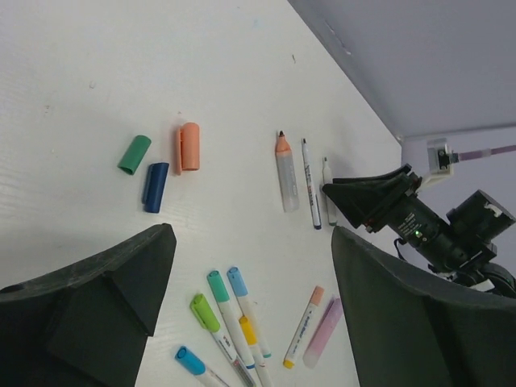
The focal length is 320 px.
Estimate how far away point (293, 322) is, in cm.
41.9
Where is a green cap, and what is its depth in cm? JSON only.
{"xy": [199, 305], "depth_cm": 28.2}
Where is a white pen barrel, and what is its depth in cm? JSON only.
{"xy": [226, 310], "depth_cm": 31.2}
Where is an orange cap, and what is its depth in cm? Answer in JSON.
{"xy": [187, 136], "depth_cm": 26.4}
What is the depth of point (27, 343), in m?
0.06
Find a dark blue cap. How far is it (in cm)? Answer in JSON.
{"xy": [156, 173], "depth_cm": 25.0}
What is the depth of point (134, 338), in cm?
10.9
